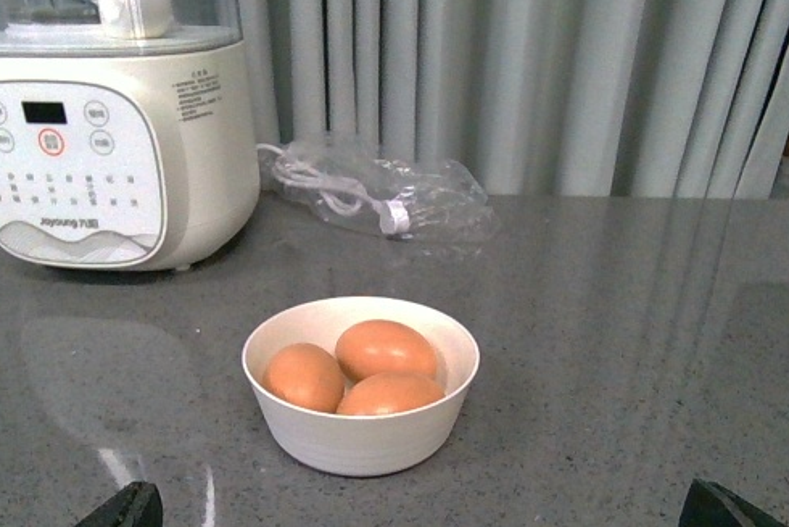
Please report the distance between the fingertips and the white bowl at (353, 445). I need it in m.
0.195
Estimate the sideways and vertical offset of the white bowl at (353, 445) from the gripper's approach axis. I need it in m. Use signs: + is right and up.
-0.010, -0.113
